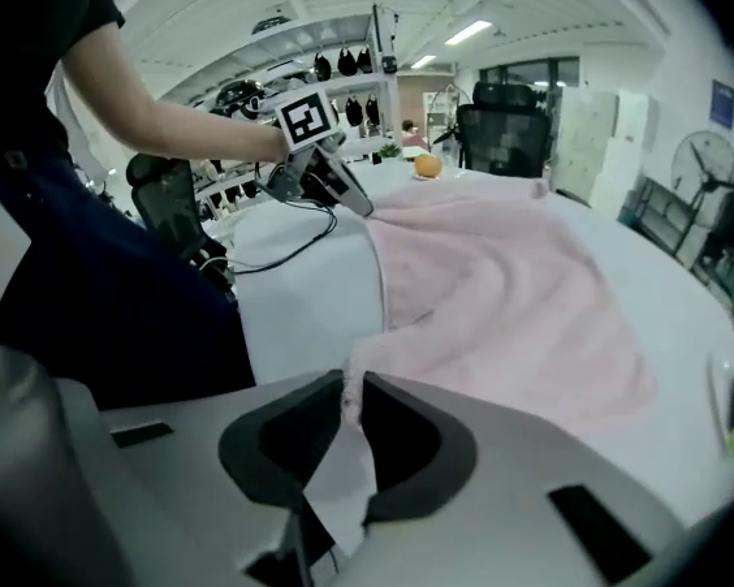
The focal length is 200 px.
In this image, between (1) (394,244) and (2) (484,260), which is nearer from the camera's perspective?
(2) (484,260)

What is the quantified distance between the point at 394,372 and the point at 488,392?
7.9 centimetres

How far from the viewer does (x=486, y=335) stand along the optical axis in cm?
15.8

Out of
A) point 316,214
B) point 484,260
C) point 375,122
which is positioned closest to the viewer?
point 484,260

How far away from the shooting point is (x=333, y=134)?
0.690ft

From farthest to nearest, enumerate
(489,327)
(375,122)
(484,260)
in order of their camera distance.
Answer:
(375,122) > (484,260) > (489,327)

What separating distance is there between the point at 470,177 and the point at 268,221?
0.52 metres

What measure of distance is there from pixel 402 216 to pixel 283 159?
208 mm

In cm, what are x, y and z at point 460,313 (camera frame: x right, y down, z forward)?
(8.3, 1.8, 16.8)

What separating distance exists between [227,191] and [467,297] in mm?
2444

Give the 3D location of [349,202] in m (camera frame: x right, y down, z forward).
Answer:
(-0.024, -0.128, 0.258)

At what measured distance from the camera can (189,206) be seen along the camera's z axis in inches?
27.45

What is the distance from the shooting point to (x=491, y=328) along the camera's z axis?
0.16 m

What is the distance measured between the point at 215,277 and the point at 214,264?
68 mm

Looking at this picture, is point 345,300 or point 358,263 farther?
point 358,263

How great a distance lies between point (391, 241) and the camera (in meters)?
0.27

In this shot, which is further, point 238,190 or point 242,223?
point 238,190

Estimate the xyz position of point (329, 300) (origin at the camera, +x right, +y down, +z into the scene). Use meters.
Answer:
(-0.042, 0.008, 0.219)

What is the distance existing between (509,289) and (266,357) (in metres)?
0.25

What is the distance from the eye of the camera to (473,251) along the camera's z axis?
22.9 centimetres

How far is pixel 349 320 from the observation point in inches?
7.71

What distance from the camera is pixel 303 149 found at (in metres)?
0.21

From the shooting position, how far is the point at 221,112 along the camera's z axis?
73.5 centimetres
